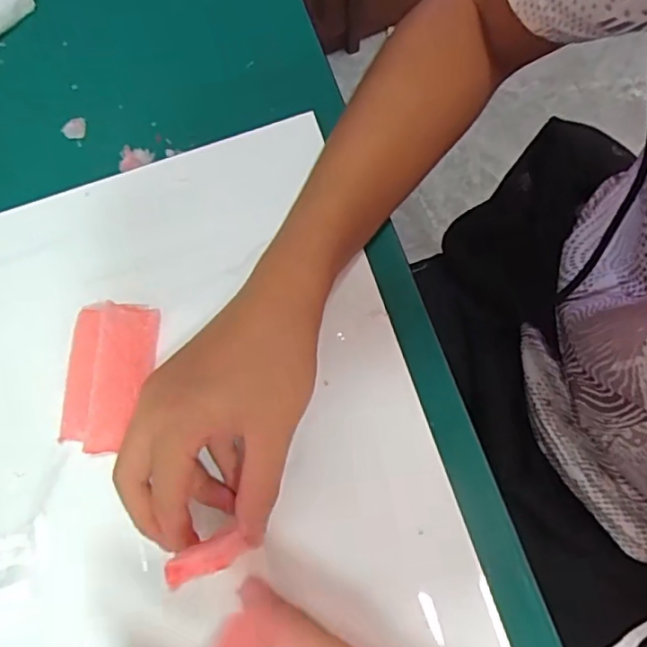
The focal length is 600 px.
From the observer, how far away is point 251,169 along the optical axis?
37.9 cm

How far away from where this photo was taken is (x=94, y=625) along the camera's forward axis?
0.32 metres

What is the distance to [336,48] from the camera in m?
1.23

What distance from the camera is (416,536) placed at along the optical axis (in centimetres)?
32.3

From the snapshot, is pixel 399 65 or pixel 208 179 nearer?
pixel 399 65

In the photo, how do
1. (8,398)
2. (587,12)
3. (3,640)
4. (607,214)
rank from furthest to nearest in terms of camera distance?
(607,214) → (8,398) → (3,640) → (587,12)

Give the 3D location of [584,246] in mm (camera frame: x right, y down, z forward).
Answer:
(182, -54, 417)

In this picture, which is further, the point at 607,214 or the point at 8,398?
the point at 607,214

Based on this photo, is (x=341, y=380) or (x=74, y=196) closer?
(x=341, y=380)

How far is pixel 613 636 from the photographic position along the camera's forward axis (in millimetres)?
448

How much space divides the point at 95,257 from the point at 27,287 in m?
0.05

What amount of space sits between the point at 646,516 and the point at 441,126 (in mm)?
304

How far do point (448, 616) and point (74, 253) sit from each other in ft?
0.98

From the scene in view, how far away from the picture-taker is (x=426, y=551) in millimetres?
321

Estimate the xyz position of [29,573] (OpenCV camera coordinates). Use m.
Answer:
(-0.160, 0.135, 0.326)

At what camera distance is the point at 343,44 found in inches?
48.36

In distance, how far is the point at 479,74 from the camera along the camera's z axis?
35.1 centimetres

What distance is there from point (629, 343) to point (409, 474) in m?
0.13

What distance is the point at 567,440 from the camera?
1.451 feet

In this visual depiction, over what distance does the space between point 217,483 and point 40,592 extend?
11.1cm

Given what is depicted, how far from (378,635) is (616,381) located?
0.19 metres

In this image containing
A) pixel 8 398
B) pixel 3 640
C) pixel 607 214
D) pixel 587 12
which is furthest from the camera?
pixel 607 214

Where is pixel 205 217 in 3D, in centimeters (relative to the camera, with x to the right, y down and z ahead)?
(-7.5, -6.8, 37.6)
